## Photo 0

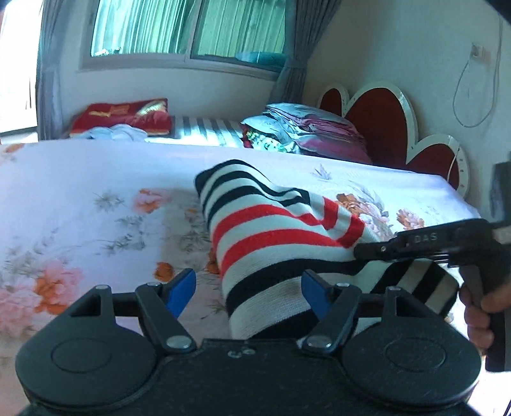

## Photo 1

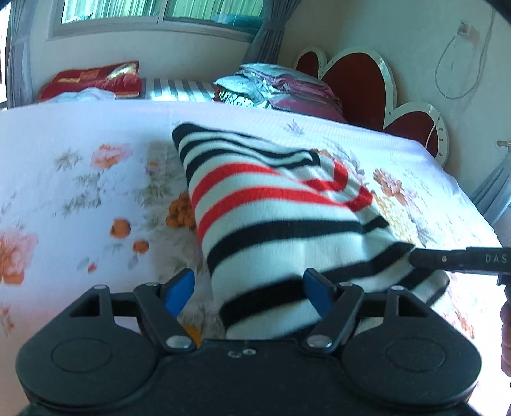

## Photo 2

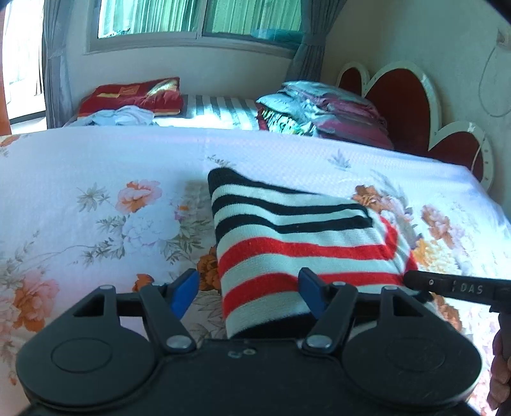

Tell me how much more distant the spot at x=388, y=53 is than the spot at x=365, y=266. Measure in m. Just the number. 0.94
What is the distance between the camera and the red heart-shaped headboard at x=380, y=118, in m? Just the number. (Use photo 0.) 1.22
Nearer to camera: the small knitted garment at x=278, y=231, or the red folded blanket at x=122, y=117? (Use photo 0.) small knitted garment
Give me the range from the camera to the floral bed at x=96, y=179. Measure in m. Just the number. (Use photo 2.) 0.28
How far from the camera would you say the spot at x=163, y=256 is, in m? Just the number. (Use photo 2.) 0.22
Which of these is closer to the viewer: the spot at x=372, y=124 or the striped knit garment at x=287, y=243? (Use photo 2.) striped knit garment at x=287, y=243
